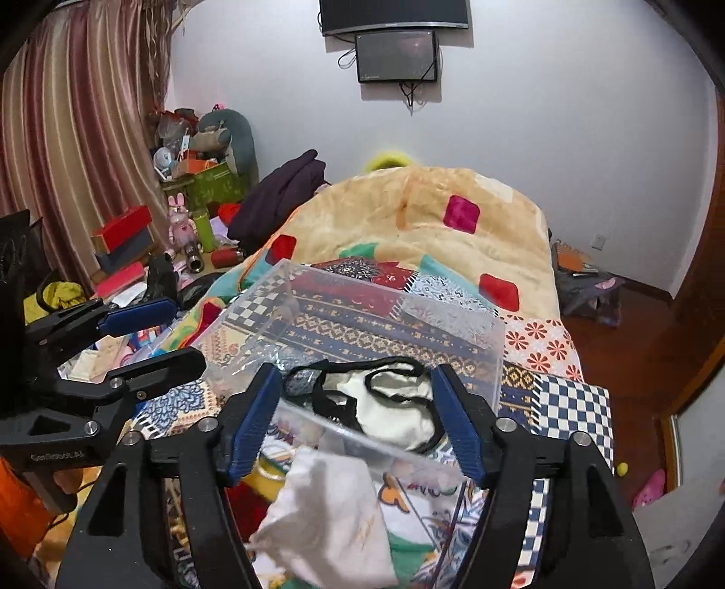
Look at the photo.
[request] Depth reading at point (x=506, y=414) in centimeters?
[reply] 24.4 centimeters
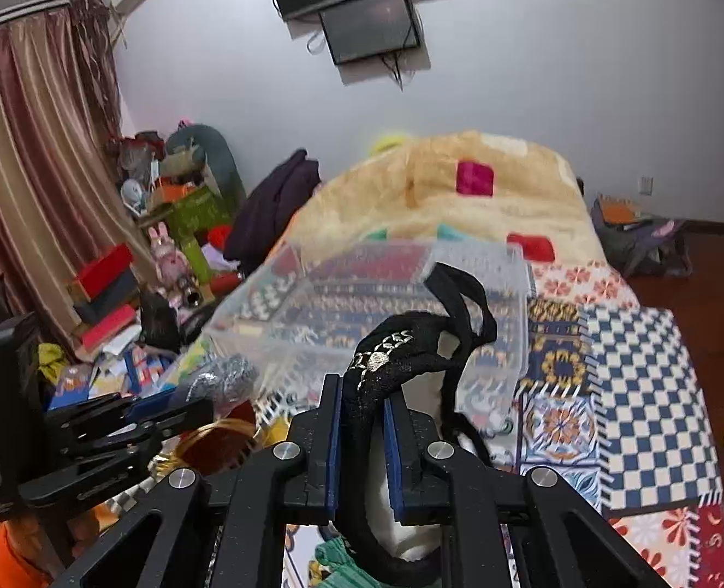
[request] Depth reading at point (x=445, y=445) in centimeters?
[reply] 7.9 centimeters
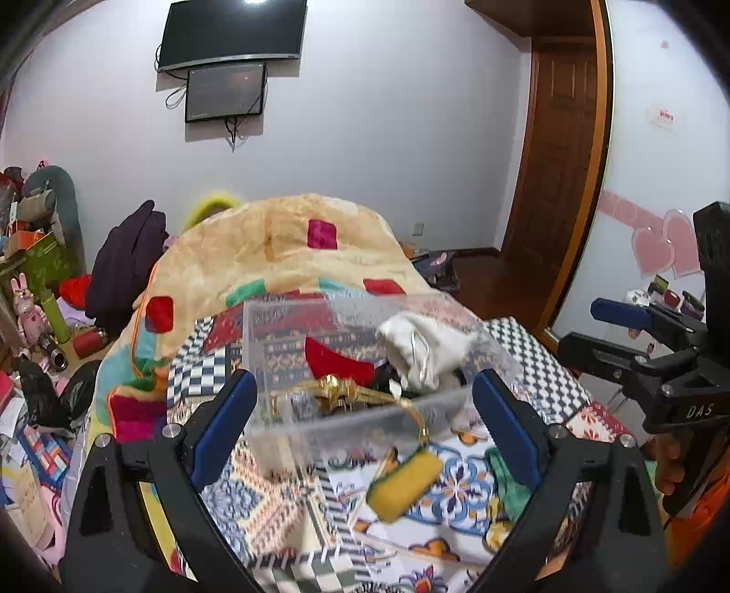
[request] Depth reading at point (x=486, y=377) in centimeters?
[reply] 10.0 centimeters
